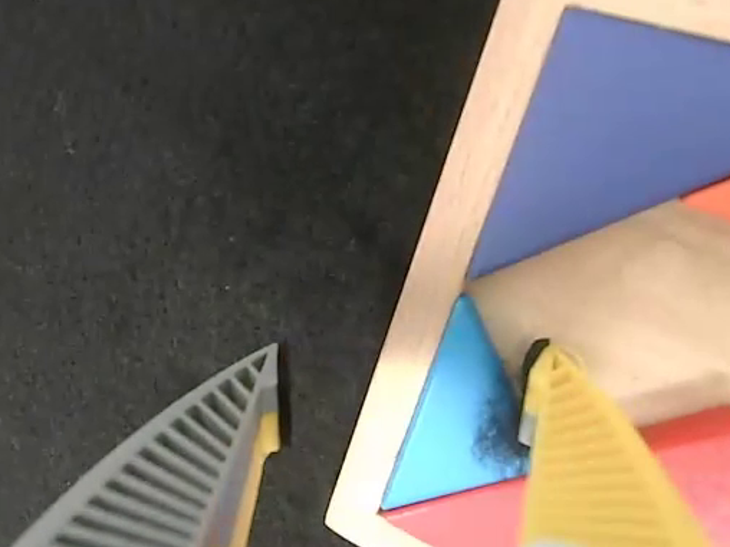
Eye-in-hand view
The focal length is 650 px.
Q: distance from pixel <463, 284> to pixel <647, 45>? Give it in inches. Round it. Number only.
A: 2
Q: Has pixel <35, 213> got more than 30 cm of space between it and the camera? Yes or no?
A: No
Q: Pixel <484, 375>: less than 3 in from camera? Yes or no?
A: No
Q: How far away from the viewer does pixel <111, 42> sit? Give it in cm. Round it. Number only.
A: 14
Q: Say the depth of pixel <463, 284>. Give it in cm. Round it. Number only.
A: 12
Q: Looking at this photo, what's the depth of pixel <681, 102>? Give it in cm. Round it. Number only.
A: 10
